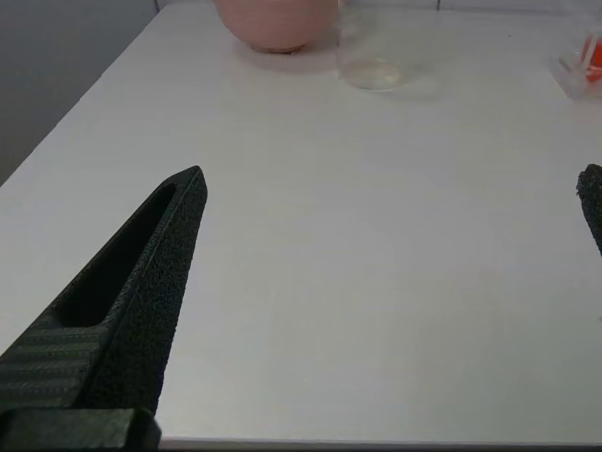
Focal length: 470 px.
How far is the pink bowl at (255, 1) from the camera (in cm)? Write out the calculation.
Actual span ≈ 12.8 cm
Edges: (216, 6), (337, 6)
Span in the image = 337 − 216 = 121 px
Depth = focal length × actual span ÷ span in the image = 470 × 12.8 ÷ 121 = 49.7 cm
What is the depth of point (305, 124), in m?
0.43
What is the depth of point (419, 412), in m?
0.24
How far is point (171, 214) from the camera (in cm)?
9.8
